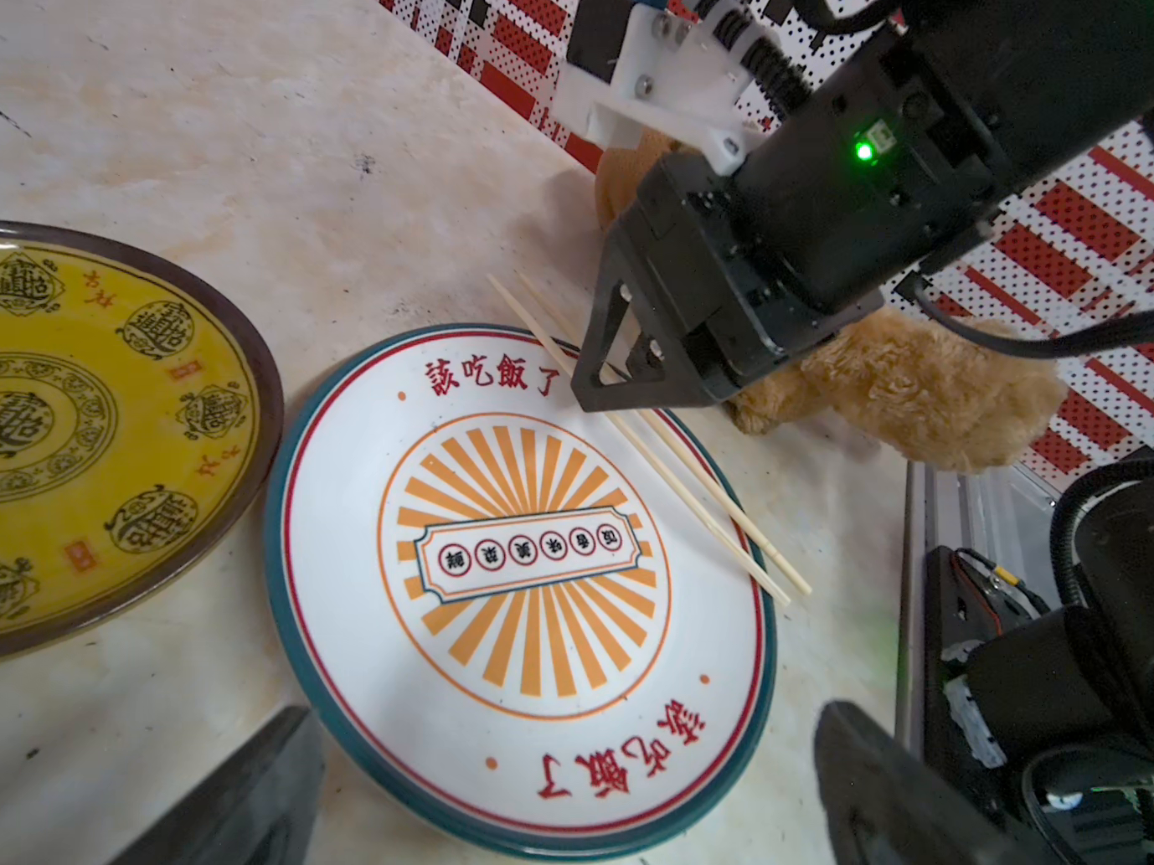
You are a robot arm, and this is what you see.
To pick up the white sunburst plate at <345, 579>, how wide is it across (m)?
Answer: about 0.179 metres
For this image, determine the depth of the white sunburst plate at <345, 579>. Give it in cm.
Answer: about 18.2 centimetres
